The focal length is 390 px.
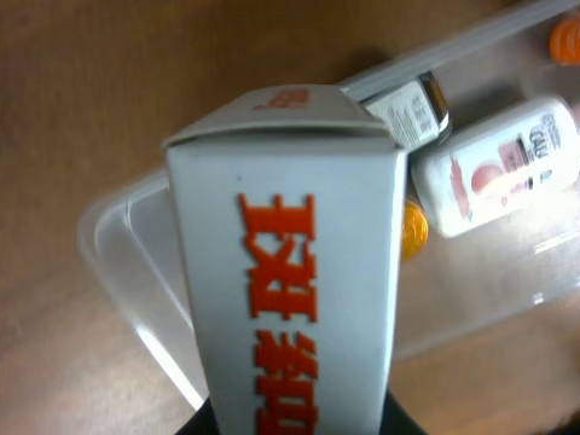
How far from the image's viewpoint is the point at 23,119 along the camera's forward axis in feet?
0.80

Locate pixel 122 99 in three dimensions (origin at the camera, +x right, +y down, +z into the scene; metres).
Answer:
(-0.102, -0.072, 0.243)

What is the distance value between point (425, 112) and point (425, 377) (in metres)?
0.23

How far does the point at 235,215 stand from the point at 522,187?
23.6 centimetres

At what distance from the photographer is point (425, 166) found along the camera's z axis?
0.778 feet

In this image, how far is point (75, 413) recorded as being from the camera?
328mm

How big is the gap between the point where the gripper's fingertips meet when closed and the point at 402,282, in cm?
22.1

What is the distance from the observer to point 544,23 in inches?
9.30

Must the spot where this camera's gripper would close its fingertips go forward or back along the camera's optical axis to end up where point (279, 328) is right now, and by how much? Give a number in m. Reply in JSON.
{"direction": "back", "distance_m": 0.030}

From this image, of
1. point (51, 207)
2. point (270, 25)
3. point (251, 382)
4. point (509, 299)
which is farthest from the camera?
point (509, 299)

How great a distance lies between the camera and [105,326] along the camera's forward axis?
0.30 m

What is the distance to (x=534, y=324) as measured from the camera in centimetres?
32.1

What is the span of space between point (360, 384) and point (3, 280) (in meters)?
0.30

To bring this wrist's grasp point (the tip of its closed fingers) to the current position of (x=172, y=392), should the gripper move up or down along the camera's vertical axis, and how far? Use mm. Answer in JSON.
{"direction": "down", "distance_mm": 110}

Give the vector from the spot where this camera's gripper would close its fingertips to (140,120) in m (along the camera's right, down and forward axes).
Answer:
(-0.096, -0.094, 0.152)

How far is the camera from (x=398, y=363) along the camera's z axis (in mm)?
327

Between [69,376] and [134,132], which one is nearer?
[134,132]

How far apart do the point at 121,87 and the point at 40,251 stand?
129mm

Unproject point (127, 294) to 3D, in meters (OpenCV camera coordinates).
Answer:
(-0.118, 0.056, 0.290)

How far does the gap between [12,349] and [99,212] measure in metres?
0.14

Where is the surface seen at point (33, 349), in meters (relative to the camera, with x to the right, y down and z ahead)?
(-0.195, 0.101, 0.303)

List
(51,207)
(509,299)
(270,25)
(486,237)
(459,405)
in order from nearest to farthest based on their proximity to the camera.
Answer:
(270,25), (51,207), (486,237), (509,299), (459,405)

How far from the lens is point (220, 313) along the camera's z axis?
0.213ft

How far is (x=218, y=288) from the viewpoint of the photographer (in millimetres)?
63

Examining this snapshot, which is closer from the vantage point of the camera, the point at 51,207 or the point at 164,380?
the point at 51,207

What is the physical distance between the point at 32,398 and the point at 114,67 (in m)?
0.27
